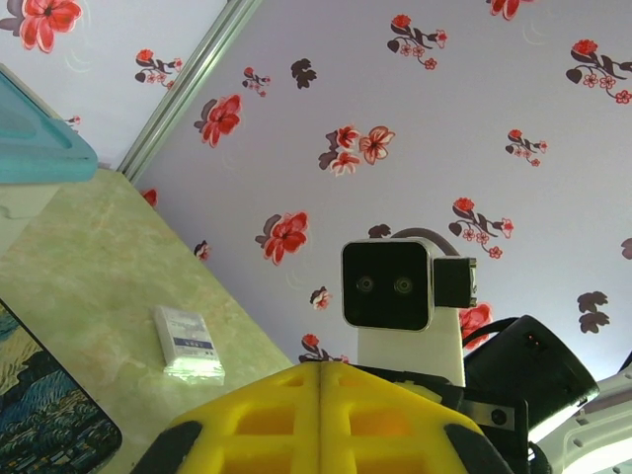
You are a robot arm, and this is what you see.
The depth at pixel column 362, row 399 is 7 centimeters.
In the real scene, pixel column 70, row 415 and pixel column 326, row 82 are separated by 65 centimeters, point to point.
In this photo, of pixel column 174, row 368 and pixel column 359, row 176, the more distant one is pixel column 359, row 176.
Between pixel column 326, row 82 and pixel column 70, row 377, the one closer to the camera is pixel column 70, row 377.
The image puts pixel column 70, row 415 at a depth of 27 centimeters.
From the lens, pixel column 444, row 133 is about 67 centimeters away.
The vector from pixel column 444, row 133 to pixel column 70, row 377 has a length of 62 centimeters.
